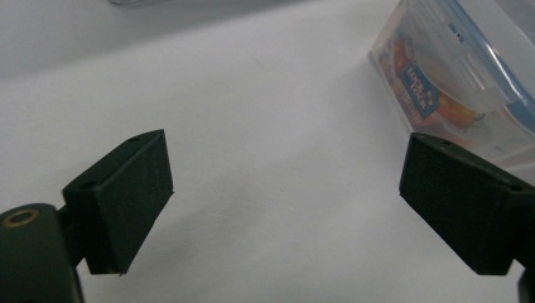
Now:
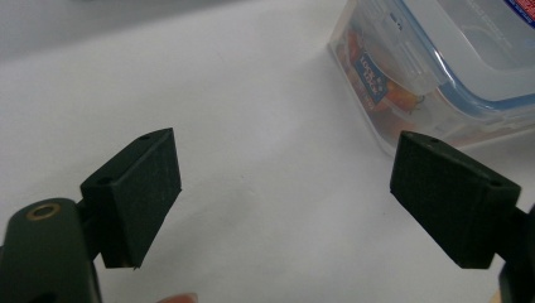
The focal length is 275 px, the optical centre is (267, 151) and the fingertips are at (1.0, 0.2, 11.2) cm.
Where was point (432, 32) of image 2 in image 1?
[498, 44]
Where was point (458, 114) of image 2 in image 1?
[527, 134]
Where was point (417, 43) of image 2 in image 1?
[480, 57]
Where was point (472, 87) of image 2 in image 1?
out of view
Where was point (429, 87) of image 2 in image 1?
[494, 105]
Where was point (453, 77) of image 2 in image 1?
[524, 95]
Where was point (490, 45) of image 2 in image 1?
out of view
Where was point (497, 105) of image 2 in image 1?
out of view
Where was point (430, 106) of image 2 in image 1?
[492, 125]
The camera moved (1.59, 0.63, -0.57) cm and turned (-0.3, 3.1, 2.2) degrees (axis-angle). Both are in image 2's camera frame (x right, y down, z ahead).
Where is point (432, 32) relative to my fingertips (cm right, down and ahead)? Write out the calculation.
Match in image 1: (498, 44)
Lens distortion: small
Without the rotation = (498, 44) rotated by (0.3, -3.1, -2.2) degrees = (470, 39)
Disparity in x = 470 − 432 = 38 px
Pixels from centre = 470 − 267 = 203 px
Depth = (focal length × move right − pixels from centre × move ahead) / disparity = (275 × 1.59 − 203 × (-0.57)) / 38 = (437.25 − (-115.71)) / 38 = 552.96 / 38 = 14.6 cm
Right of the camera = (x − centre x) × depth / focal length = (432 − 267) × 14.6 / 275 = 8.8 cm
Down from the camera = (y − centre y) × depth / focal length = (32 − 151) × 14.6 / 275 = -6.3 cm
From the fingertips = (right, down, depth) − fingertips = (8.8, -6.3, 14.6) − (1.0, 0.2, 11.2) = (7.8, -6.5, 3.4) cm
Would closing now pinch that exact spot? no
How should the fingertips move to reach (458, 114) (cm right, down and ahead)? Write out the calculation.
Match in image 1: (527, 134)
Lens distortion: small
Without the rotation = (527, 134) rotated by (0.3, -3.1, -2.2) degrees = (499, 124)
Disparity in x = 499 − 458 = 41 px
Pixels from centre = 499 − 267 = 232 px
Depth = (focal length × move right − pixels from centre × move ahead) / disparity = (275 × 1.59 − 232 × (-0.57)) / 41 = (437.25 − (-132.24)) / 41 = 569.49 / 41 = 13.9 cm
Right of the camera = (x − centre x) × depth / focal length = (458 − 267) × 13.9 / 275 = 9.7 cm
Down from the camera = (y − centre y) × depth / focal length = (114 − 151) × 13.9 / 275 = -1.9 cm
From the fingertips = (right, down, depth) − fingertips = (9.7, -1.9, 13.9) − (1.0, 0.2, 11.2) = (8.7, -2.1, 2.7) cm
Would closing now pinch that exact spot? no
